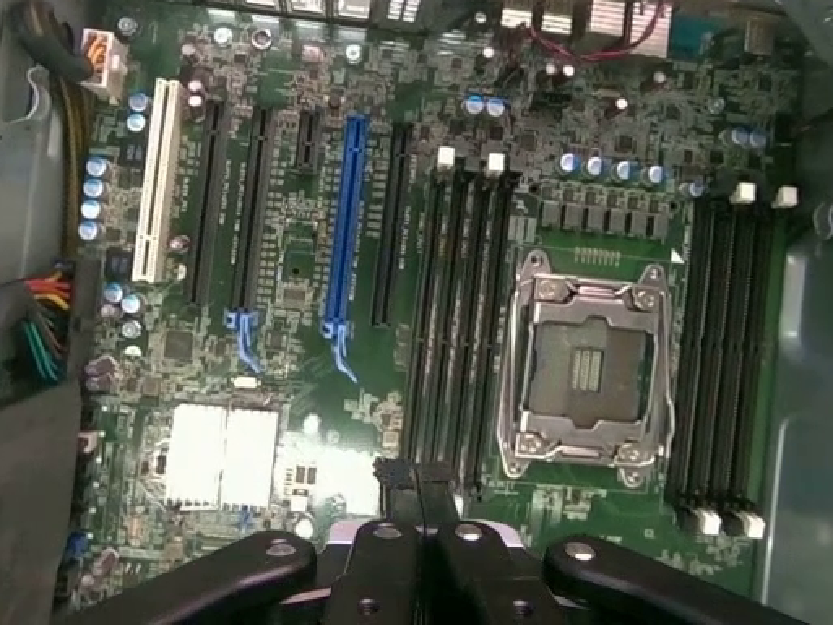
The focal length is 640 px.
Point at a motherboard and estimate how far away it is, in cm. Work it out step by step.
Location: (424, 250)
Endpoints: (104, 303), (774, 333)
Span in pixels = √((774 − 104)² + (333 − 303)²) = 671 px
True span ≈ 30.4 cm
Distance = focal length × true span ÷ span in pixels = 640 × 30.4 ÷ 671 = 29.0 cm
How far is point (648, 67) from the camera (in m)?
0.295
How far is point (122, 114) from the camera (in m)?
0.278
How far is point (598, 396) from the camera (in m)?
0.289
